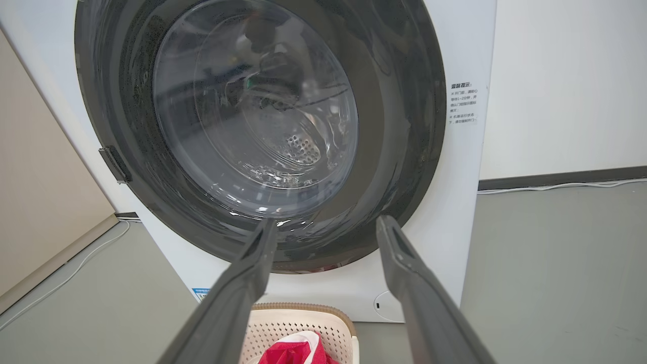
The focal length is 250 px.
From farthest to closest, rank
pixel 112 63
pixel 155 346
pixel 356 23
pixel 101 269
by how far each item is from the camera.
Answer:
pixel 101 269
pixel 155 346
pixel 112 63
pixel 356 23

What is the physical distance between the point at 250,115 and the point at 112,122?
0.207 metres

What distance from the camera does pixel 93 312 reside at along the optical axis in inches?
29.92

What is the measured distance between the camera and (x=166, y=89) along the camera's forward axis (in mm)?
355

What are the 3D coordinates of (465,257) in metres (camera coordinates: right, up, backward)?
(0.250, -0.098, -0.430)

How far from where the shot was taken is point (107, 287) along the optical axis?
2.823ft

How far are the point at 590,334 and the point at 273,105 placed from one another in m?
0.727

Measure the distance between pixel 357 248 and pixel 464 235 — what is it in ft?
0.592

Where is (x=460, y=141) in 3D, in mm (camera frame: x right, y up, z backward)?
(183, 80, -328)

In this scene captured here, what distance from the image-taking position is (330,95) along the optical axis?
331 millimetres

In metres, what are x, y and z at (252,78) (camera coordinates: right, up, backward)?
(-0.099, 0.172, -0.345)

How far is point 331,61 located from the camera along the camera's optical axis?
295 millimetres

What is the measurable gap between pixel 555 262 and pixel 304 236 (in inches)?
26.17

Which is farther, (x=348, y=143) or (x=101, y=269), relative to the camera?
(x=101, y=269)

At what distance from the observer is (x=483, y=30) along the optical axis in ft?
0.858

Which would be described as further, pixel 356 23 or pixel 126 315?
pixel 126 315

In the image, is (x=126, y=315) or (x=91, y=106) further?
(x=126, y=315)

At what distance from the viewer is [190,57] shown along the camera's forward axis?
33.0 centimetres

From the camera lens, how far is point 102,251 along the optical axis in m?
1.099

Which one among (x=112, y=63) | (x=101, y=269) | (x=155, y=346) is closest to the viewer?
(x=112, y=63)

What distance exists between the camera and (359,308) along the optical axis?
1.747ft

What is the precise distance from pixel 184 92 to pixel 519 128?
969mm

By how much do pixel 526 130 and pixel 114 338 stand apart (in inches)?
55.29
